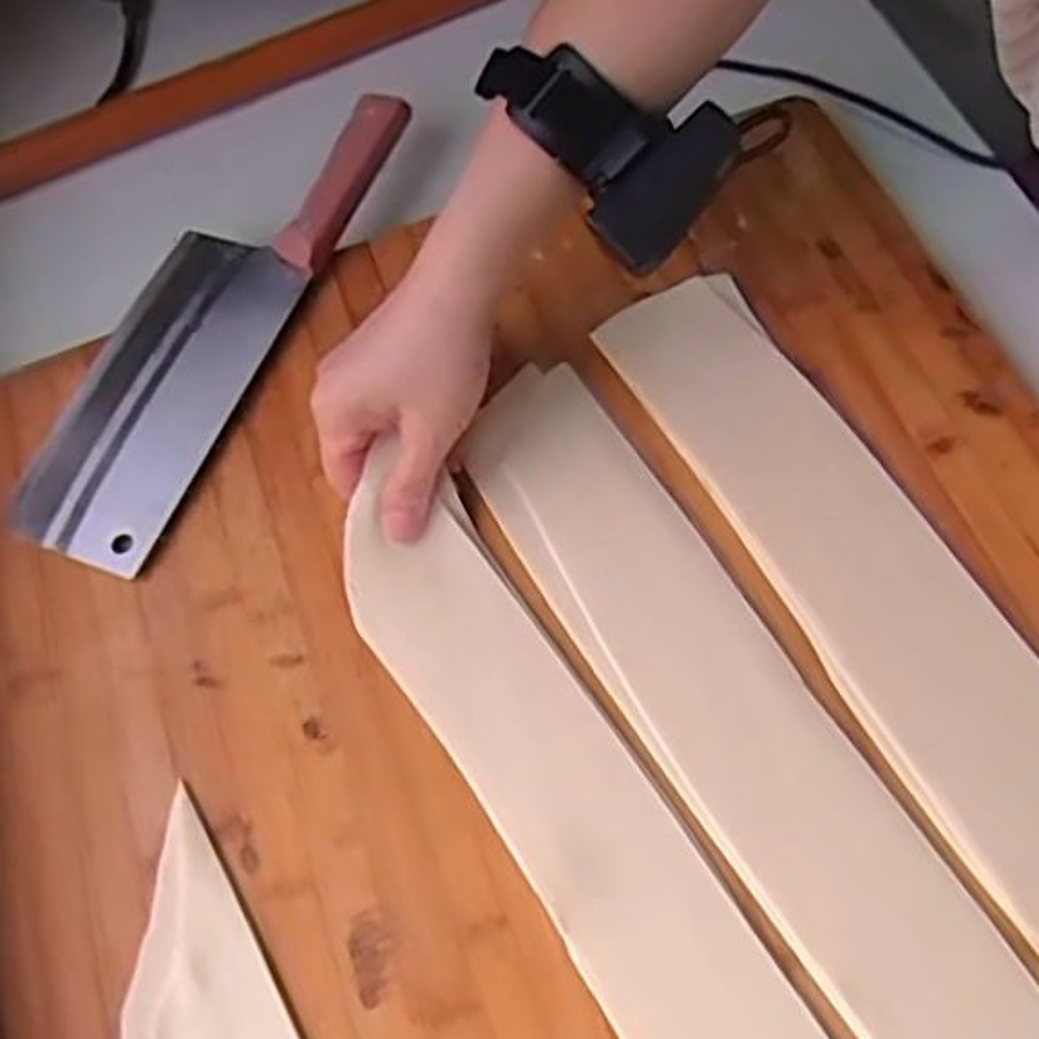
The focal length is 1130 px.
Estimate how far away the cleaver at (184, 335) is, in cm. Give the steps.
Opposite edges: (375, 93), (86, 567)
True size ~ 28.9 cm
Apparent size = sqrt((375 - 86)**2 + (567 - 93)**2) = 555 px
Distance from the camera = focal length * true size / apparent size = 1130 * 28.9 / 555 = 58.8 cm
